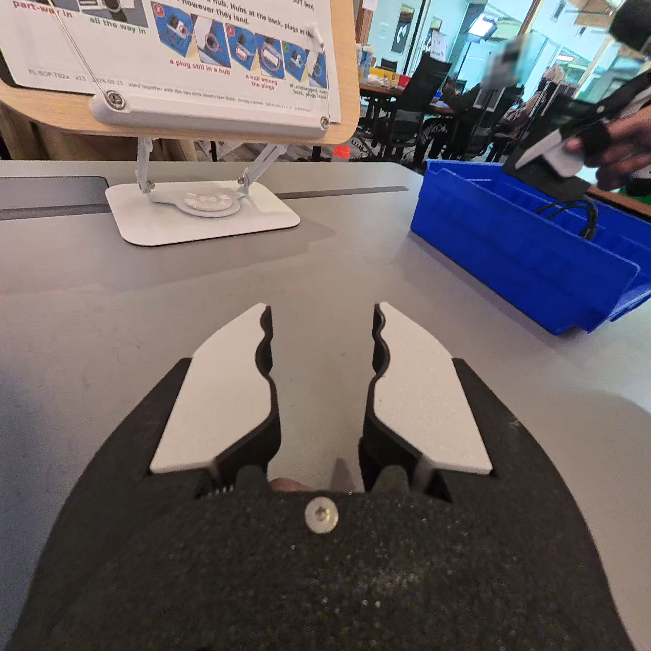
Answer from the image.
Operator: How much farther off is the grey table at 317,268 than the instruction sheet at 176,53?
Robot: about 110mm
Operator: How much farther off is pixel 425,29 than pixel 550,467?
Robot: about 4838mm
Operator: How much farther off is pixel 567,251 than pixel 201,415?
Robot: about 213mm
